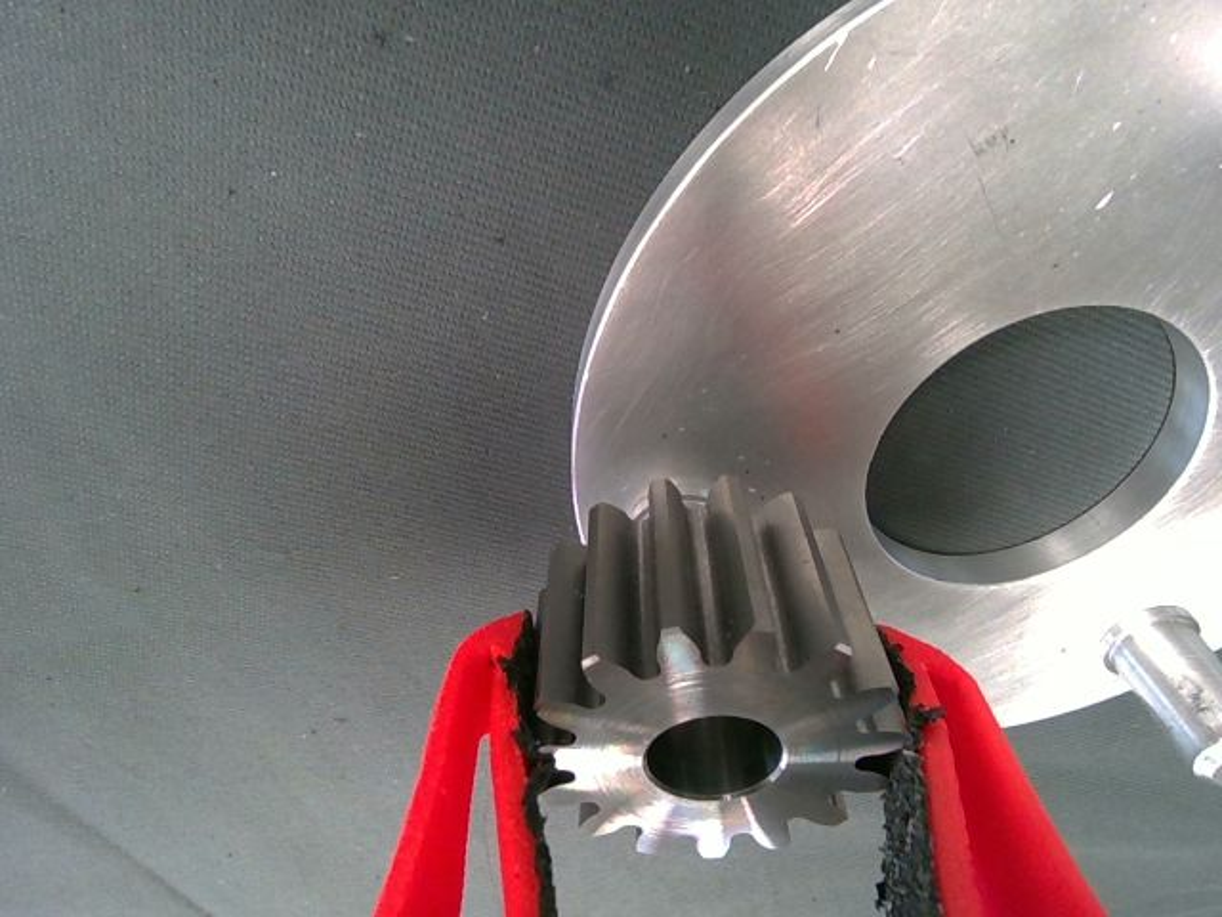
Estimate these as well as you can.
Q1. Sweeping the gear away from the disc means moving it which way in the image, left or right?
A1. left

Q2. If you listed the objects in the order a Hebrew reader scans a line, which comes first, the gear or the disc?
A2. the disc

